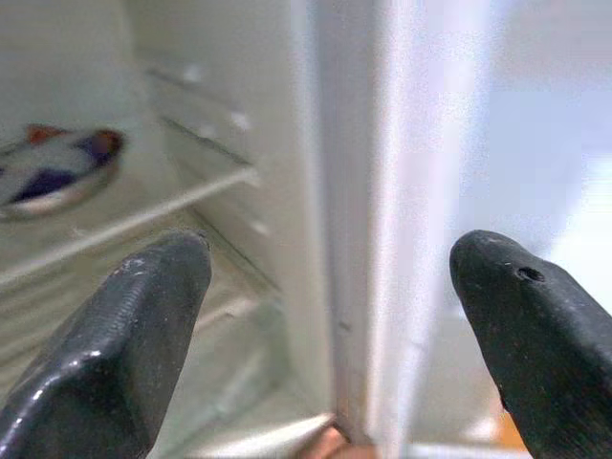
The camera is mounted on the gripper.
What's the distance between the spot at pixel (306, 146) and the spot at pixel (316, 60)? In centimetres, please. I get 6.7 centimetres.
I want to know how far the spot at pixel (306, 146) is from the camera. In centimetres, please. I'd estimate 28.9 centimetres.
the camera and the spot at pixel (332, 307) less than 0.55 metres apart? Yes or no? Yes.
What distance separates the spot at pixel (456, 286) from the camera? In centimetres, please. I'd say 10.0 centimetres.
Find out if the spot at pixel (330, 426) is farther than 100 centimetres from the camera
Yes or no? No.
